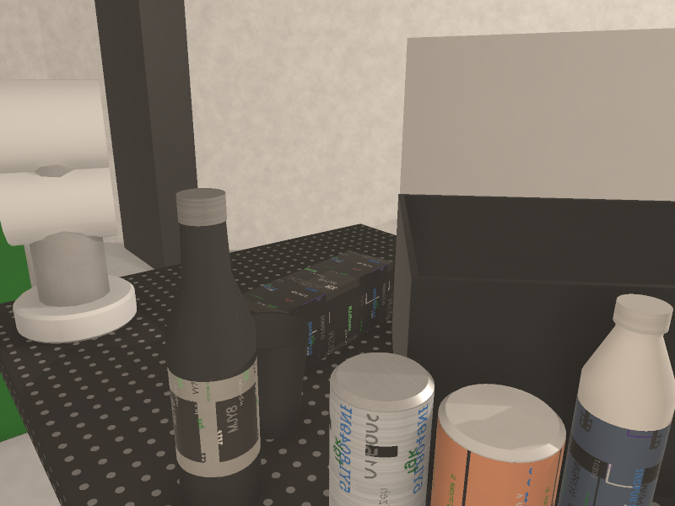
Of point (101, 336) and the bottle at (212, 363), the camera is closer to the bottle at (212, 363).
Of the box at (331, 299) and point (490, 193), the camera is closer to the box at (331, 299).
Of point (455, 347) and point (399, 118), the camera is closer to point (455, 347).
Of point (463, 472) and point (178, 85), the camera is closer to point (463, 472).
Point (634, 261) appears at a camera distance of 62.1 cm.
The actual distance between point (634, 261) and the bottle at (212, 363) is close to 49.9 cm.
Going straight from point (455, 347) to the box at (331, 299) covers 22.6 cm.
